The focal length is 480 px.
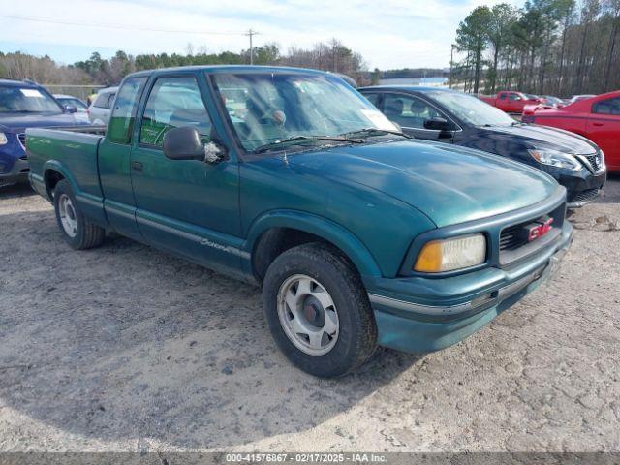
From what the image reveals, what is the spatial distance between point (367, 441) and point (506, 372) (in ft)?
3.50

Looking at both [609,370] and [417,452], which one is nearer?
[417,452]

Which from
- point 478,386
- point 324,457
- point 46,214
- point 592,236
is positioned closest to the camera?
point 324,457

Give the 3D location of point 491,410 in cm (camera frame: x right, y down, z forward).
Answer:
(97, 95, 257)

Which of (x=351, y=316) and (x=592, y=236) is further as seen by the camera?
(x=592, y=236)

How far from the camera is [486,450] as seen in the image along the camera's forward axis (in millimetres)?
2285

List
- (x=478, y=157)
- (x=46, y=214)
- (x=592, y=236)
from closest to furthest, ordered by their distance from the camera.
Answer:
(x=478, y=157)
(x=592, y=236)
(x=46, y=214)

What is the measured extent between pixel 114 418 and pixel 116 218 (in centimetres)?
223

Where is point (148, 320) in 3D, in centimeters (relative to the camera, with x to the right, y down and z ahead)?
(-121, 66, 361)

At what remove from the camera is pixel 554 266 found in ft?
10.1

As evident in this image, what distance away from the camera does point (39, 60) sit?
64.6 metres

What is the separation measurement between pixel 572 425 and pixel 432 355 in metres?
0.88

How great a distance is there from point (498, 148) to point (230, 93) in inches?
148

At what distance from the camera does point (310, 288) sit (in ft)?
9.23

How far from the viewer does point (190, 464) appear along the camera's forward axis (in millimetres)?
2229

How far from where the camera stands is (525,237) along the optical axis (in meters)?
2.71

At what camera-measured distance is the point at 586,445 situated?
2.31 metres

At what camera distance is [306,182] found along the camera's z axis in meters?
2.73

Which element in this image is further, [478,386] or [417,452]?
[478,386]

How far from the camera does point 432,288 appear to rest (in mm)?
2303

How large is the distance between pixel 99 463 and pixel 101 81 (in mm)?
85995

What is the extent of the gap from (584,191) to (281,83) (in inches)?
160

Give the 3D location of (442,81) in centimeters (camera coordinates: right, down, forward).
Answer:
(1945, -2216, 7056)
